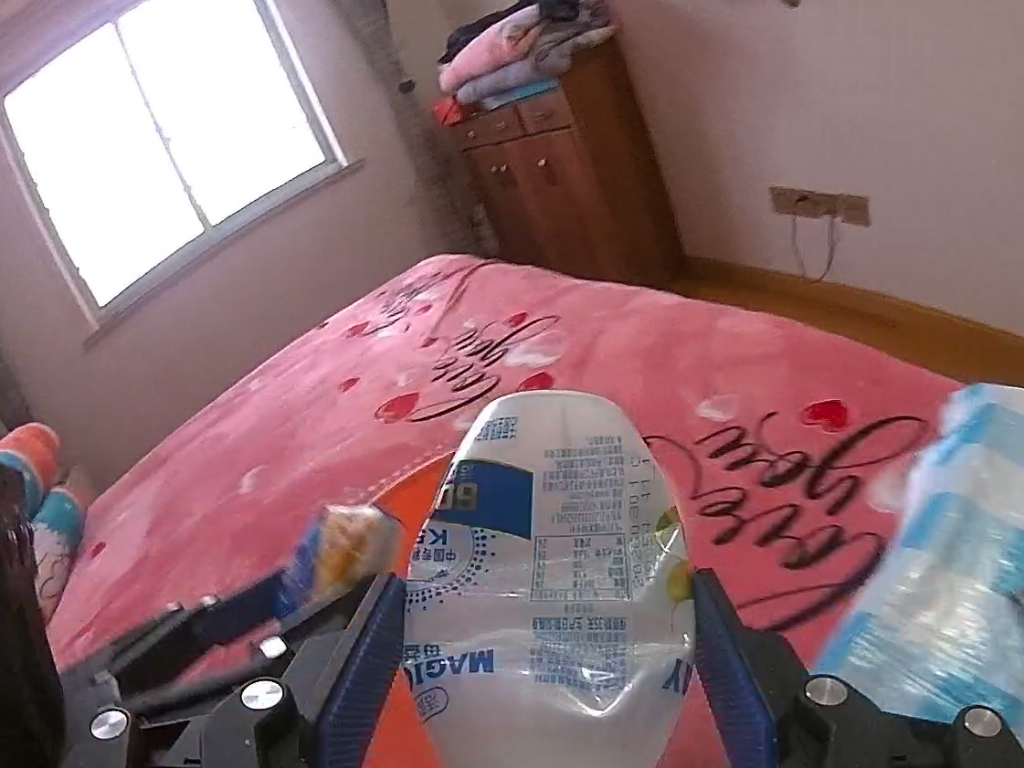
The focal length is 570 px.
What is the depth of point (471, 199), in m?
2.506
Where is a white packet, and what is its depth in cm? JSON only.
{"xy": [550, 617], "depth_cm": 10.6}
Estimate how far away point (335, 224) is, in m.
2.342
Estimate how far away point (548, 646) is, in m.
0.101
